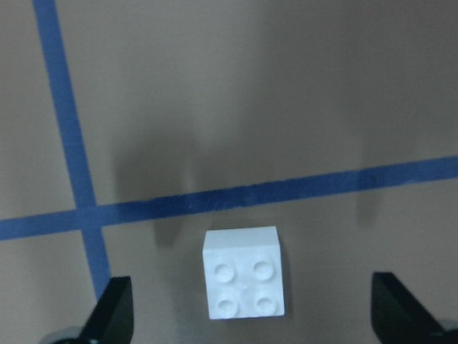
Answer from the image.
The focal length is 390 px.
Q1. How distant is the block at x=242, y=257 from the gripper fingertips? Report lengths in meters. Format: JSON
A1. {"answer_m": 0.011}

